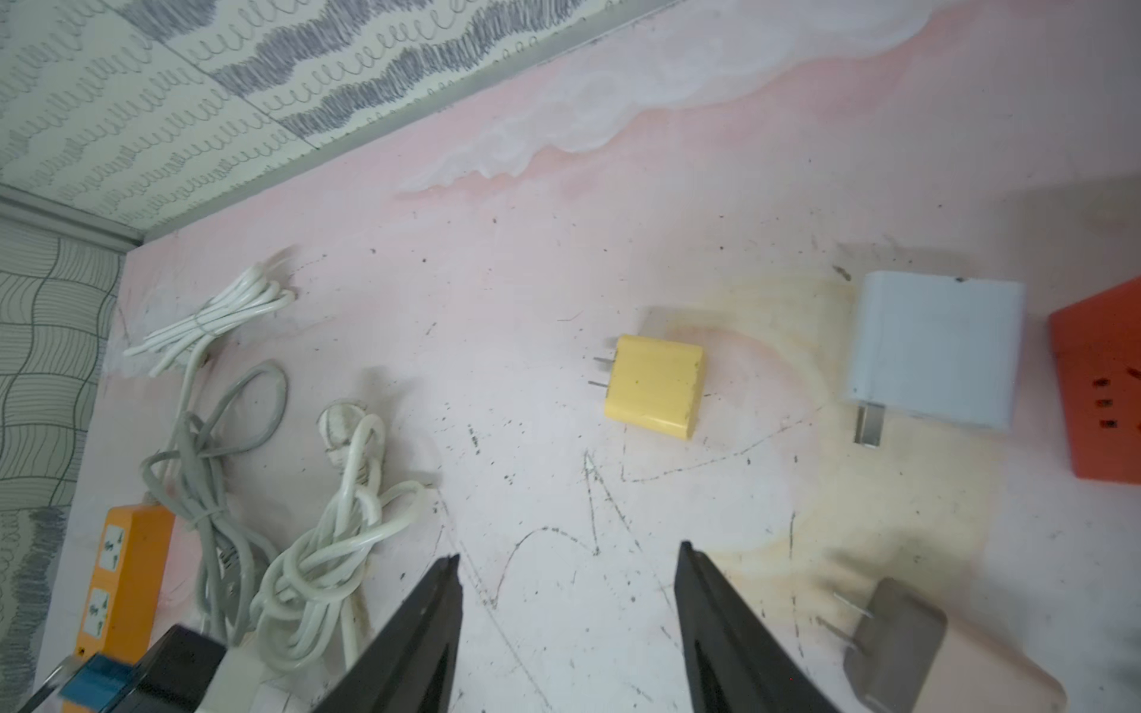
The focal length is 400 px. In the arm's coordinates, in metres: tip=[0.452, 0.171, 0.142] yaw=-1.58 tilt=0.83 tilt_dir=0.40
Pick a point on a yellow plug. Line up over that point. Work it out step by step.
Yellow plug: at (659, 369)
Where the gripper would land: (664, 523)
Gap right in the picture ≈ 0.008 m
Gap up in the picture ≈ 0.067 m
Picture right, in the arm's axes = (cos(yaw), sin(yaw)) = (cos(-1.58), sin(-1.58)) = (-0.009, -1.000)
Picture up, in the arm's axes = (-sin(yaw), cos(yaw)) = (1.000, -0.009)
Move = gap right × picture right + gap up × picture up = 0.008 × (-0.009, -1.000) + 0.067 × (1.000, -0.009) = (0.067, -0.009) m
Target = tip + move = (0.452, 0.171) + (0.067, -0.009) = (0.519, 0.162) m
Length of the move = √(0.067² + (-0.009)²) = 0.068 m
Already lined up (within 0.02 m)? 0.068 ≥ 0.02, so no
